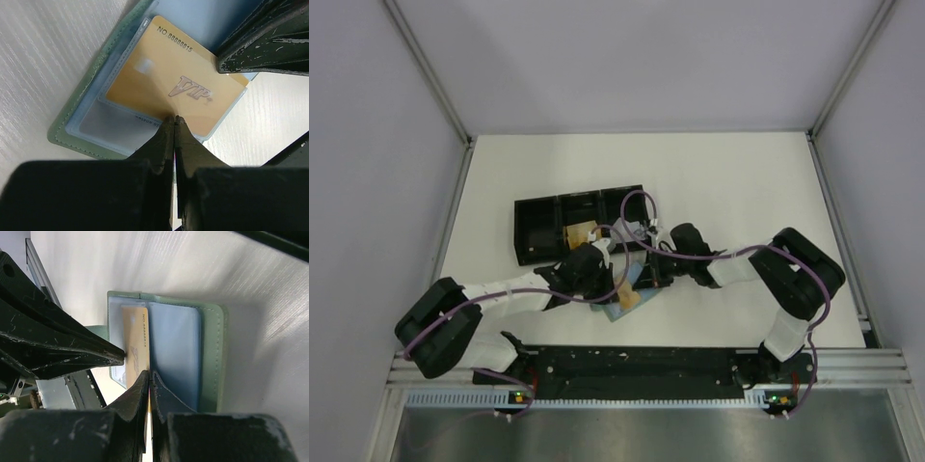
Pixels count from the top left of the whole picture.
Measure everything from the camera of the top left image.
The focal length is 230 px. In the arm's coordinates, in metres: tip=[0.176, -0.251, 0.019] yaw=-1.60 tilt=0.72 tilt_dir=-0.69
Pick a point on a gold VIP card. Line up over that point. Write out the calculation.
Gold VIP card: pixel (171, 93)
Going straight down, the gripper lands at: (168, 117)
Offset right in the image ≈ -0.003 m
Offset up in the image ≈ 0.021 m
Image right, in the arm's axes = (cos(yaw), sin(yaw)) = (cos(-1.60), sin(-1.60)) = (-0.029, -1.000)
Image up, in the arm's axes = (-sin(yaw), cos(yaw)) = (1.000, -0.029)
Move = offset right × image right + offset up × image up = -0.003 × (-0.029, -1.000) + 0.021 × (1.000, -0.029) = (0.021, 0.002) m
New position = tip + move = (0.176, -0.251) + (0.021, 0.002) = (0.197, -0.249) m
Distance to move = √(0.021² + 0.002²) = 0.021 m
Already lined up (within 0.02 m)? 0.021 ≥ 0.02, so no
